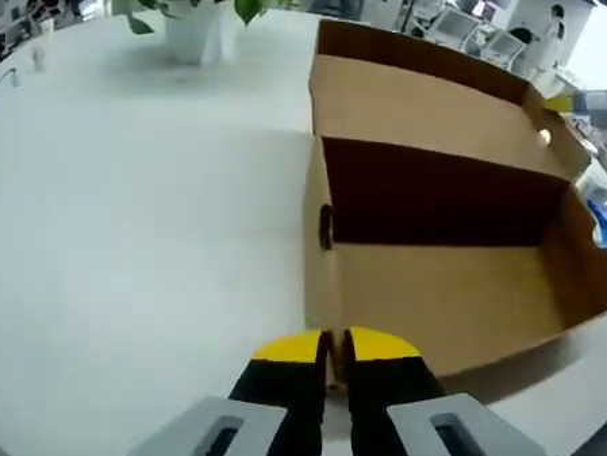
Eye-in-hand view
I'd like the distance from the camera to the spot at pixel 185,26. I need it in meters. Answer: 0.36
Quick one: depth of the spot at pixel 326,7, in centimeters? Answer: 213
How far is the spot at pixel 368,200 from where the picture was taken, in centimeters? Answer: 22
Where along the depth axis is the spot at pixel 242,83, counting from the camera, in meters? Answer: 0.40
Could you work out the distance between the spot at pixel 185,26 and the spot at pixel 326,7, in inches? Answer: 100
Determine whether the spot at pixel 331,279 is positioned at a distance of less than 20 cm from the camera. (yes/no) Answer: yes
